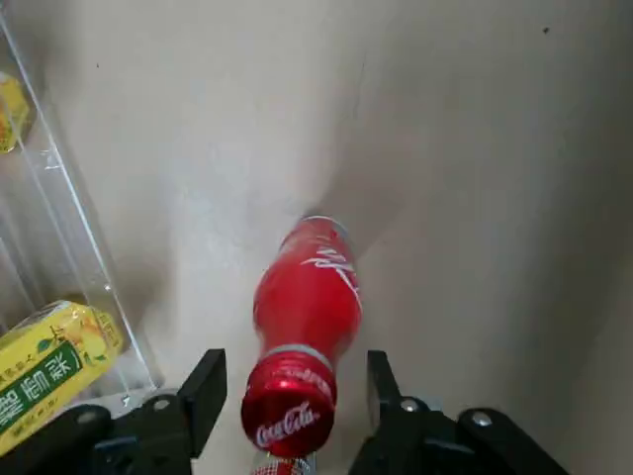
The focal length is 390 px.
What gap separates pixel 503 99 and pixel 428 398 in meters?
0.235

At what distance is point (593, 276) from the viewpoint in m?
0.282

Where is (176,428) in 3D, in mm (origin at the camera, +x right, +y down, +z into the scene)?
(-35, 46, 95)

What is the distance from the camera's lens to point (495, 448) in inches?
3.42

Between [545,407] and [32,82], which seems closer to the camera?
[32,82]

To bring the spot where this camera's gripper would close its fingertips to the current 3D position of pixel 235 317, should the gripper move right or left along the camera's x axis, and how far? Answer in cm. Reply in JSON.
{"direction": "left", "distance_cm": 5.8}

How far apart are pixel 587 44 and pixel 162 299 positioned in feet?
1.150

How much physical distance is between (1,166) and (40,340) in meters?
0.140

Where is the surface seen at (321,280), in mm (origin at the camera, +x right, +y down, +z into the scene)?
(2, 16, 169)

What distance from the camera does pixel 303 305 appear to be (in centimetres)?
15.2

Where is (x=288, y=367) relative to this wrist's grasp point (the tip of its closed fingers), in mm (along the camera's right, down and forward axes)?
(-1, -13, -40)

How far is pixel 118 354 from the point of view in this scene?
310mm

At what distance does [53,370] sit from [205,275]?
11.4cm

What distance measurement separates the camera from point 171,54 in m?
0.261

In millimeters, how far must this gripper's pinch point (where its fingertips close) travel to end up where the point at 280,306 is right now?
26

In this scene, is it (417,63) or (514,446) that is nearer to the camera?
(514,446)

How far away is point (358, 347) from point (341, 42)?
0.225 metres

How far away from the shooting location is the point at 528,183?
26.8 centimetres

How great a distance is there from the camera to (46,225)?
297mm

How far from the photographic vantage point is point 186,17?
10.02 inches

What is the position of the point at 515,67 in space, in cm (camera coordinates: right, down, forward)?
(13.0, -11.5, 25.0)

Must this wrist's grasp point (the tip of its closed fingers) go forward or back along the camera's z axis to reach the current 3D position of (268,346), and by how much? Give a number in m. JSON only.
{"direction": "back", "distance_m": 0.018}

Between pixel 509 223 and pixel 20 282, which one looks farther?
pixel 20 282

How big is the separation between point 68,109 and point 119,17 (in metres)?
0.074

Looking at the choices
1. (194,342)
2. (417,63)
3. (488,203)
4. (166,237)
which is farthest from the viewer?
(194,342)

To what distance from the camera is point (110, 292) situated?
0.309m

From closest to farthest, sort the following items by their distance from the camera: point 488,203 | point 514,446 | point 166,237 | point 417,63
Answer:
point 514,446 < point 417,63 < point 488,203 < point 166,237
